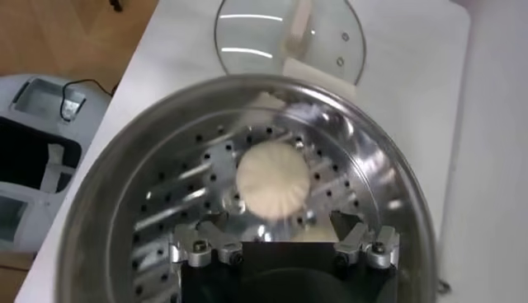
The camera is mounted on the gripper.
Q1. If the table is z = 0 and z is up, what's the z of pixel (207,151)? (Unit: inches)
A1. around 6 inches

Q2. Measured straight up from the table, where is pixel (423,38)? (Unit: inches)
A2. around 0 inches

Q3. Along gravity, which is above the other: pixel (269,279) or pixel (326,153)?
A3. pixel (269,279)

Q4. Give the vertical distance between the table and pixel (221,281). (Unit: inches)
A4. around 12 inches

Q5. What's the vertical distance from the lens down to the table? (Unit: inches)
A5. around 17 inches

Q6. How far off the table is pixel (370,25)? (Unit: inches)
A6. around 0 inches

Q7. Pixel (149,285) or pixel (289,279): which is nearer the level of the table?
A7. pixel (149,285)

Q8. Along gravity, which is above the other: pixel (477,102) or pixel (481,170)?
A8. pixel (481,170)

